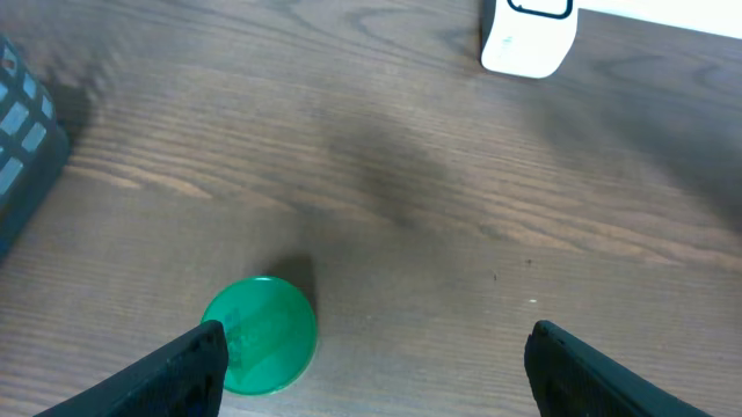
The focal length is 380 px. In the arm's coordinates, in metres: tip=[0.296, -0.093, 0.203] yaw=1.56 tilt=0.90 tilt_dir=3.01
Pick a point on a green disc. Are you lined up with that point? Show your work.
Green disc: at (261, 308)
Going straight down, the gripper lands at: (330, 369)
Gap right in the picture ≈ -0.044 m
Gap up in the picture ≈ 0.029 m
Picture right, in the arm's axes = (cos(yaw), sin(yaw)) = (cos(1.56), sin(1.56)) = (0.011, 1.000)
Picture up, in the arm's axes = (-sin(yaw), cos(yaw)) = (-1.000, 0.011)
Move = gap right * picture right + gap up * picture up = -0.044 * (0.011, 1.000) + 0.029 * (-1.000, 0.011) = (-0.029, -0.044) m
Target = tip + move = (0.296, -0.093) + (-0.029, -0.044) = (0.267, -0.137) m
Length of the move = sqrt((-0.029)^2 + (-0.044)^2) = 0.053 m
Lined up (within 0.02 m)? 0.053 >= 0.02, so no
